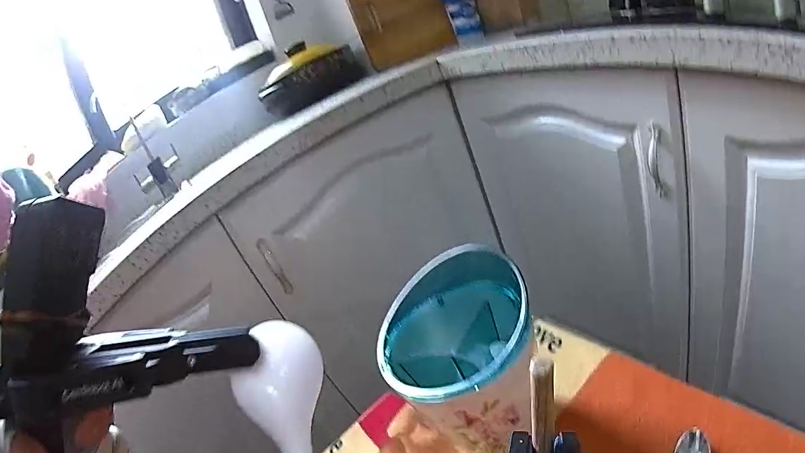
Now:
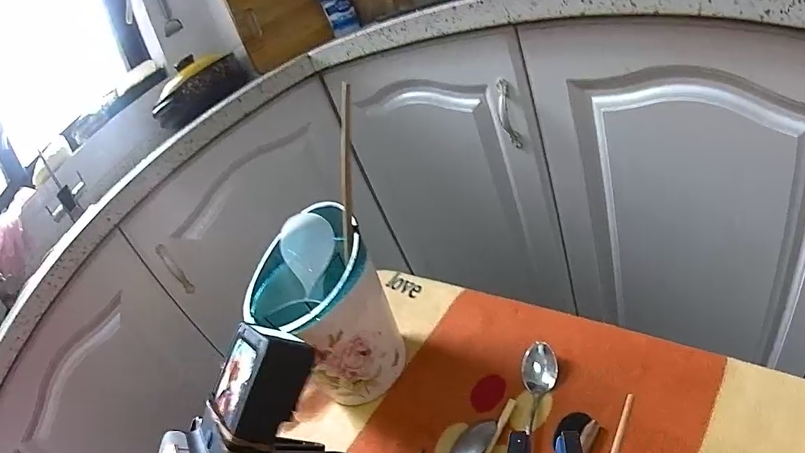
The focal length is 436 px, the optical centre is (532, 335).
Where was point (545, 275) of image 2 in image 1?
[663, 326]
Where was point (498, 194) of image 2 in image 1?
[629, 239]
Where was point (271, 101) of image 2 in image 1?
[395, 105]
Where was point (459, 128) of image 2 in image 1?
[599, 166]
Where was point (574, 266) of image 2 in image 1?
[695, 323]
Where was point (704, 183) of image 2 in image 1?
out of view
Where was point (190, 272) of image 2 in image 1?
[291, 272]
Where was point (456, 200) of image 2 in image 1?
[582, 236]
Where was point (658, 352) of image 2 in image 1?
out of view
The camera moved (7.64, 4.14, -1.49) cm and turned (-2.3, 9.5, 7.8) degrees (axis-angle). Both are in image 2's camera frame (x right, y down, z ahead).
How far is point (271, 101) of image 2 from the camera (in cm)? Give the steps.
Same point in image 1: (395, 105)
Lens distortion: too large to triangulate
Depth by eye ~ 59.6 cm
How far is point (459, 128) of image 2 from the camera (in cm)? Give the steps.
Same point in image 1: (599, 166)
Lens distortion: too large to triangulate
Depth by eye ~ 62.9 cm
